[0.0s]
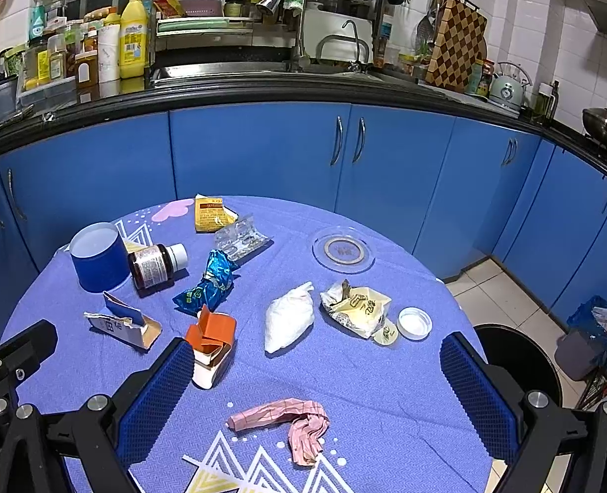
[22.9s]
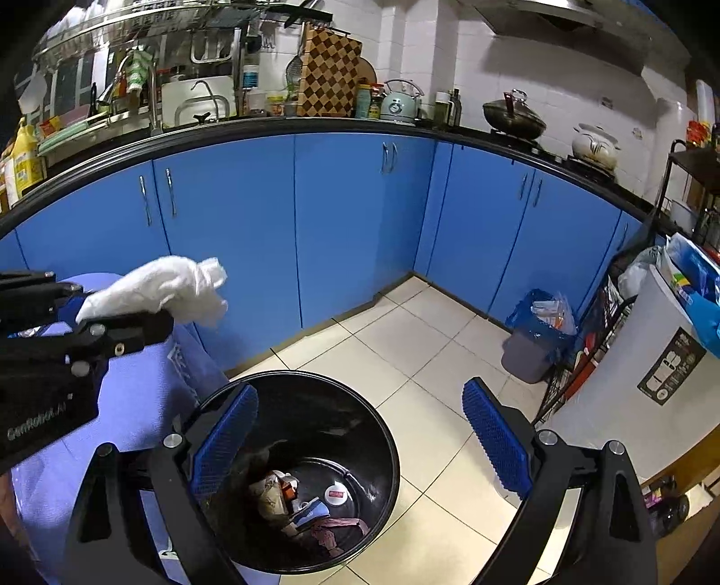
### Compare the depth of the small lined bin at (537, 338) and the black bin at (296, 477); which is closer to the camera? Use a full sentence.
Between the small lined bin at (537, 338) and the black bin at (296, 477), the one that comes first in depth is the black bin.

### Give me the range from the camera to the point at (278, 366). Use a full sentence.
The z-distance from the camera to the point at (278, 366) is 94.8 cm.

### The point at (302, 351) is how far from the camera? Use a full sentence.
From the lens, the point at (302, 351) is about 101.4 cm away.

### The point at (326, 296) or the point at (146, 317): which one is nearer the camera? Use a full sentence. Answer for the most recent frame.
Looking at the point at (326, 296) and the point at (146, 317), what sits nearer the lens is the point at (146, 317).

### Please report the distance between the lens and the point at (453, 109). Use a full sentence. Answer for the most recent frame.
Looking through the camera, the point at (453, 109) is about 120.3 cm away.

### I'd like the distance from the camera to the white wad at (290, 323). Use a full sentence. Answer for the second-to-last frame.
Measured from the camera, the white wad at (290, 323) is 28.8 cm away.

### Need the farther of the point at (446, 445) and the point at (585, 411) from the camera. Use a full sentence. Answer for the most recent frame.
From the camera's viewpoint, the farther of the point at (446, 445) and the point at (585, 411) is the point at (446, 445).

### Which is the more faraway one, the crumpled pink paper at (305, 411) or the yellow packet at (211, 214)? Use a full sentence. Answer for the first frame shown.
Looking at the crumpled pink paper at (305, 411) and the yellow packet at (211, 214), the one further back is the yellow packet.

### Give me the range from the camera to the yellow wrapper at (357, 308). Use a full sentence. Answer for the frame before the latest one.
From the lens, the yellow wrapper at (357, 308) is about 32.0 cm away.

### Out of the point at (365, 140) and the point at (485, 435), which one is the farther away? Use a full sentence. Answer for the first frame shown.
Between the point at (485, 435) and the point at (365, 140), the one that lies farther from the camera is the point at (365, 140).

